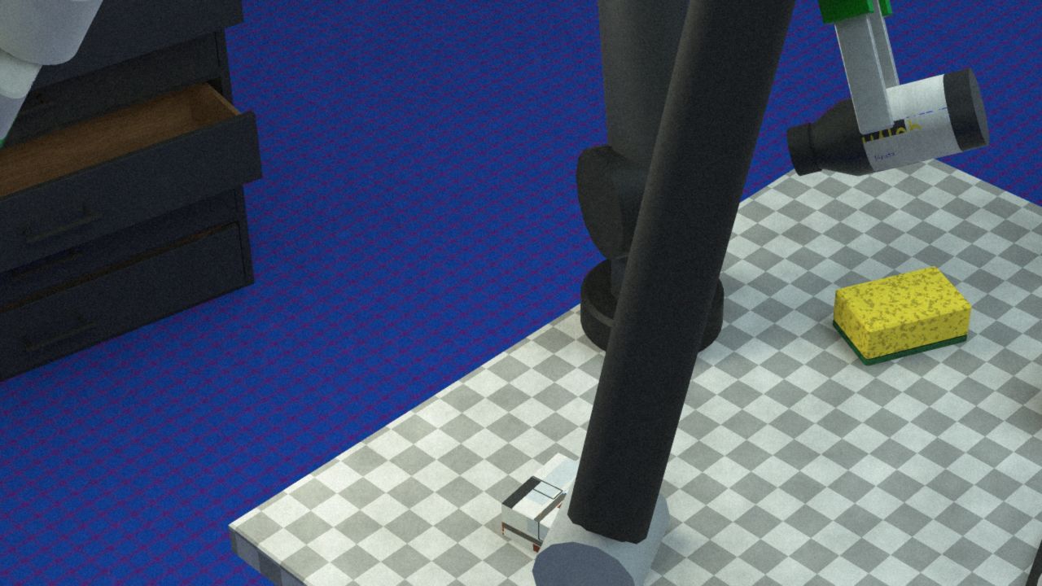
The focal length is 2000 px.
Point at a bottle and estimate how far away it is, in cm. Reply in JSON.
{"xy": [912, 137], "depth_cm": 116.2}
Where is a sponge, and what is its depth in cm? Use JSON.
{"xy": [901, 316], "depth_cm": 156.8}
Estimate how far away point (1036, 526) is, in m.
1.427
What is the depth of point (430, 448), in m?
1.506
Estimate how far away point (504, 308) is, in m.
3.050
